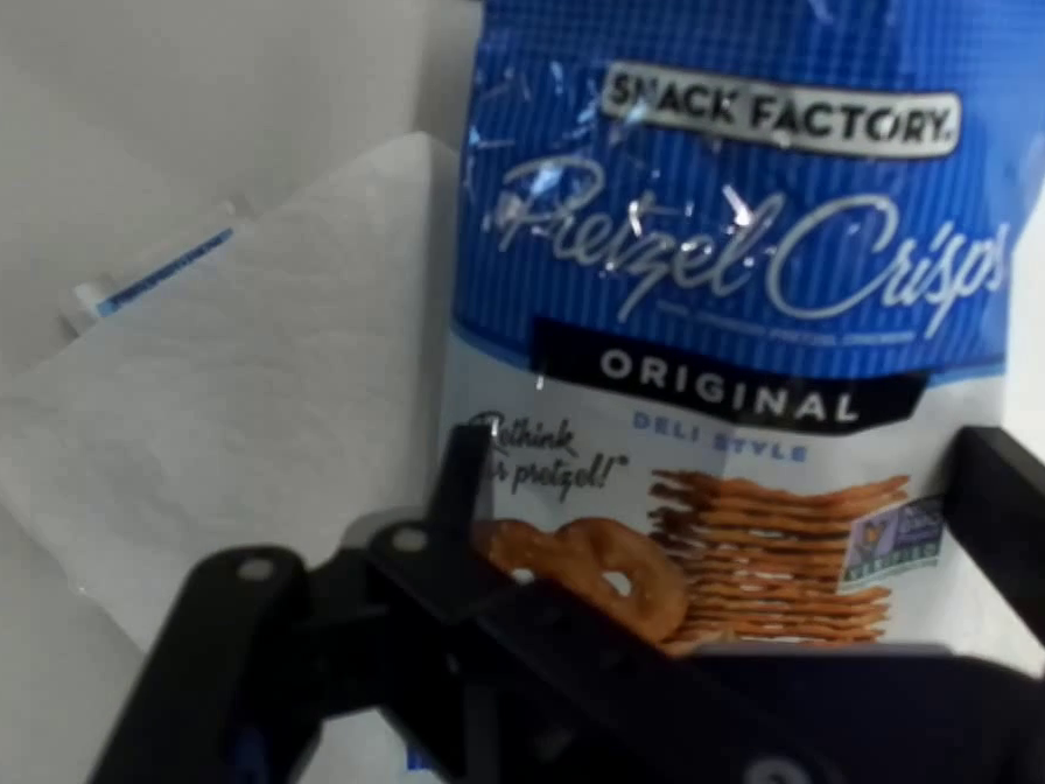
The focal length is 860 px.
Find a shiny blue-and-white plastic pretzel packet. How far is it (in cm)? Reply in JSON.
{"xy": [728, 259], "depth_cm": 13.1}
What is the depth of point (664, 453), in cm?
14.2
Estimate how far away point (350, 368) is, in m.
0.184
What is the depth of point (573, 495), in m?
0.148
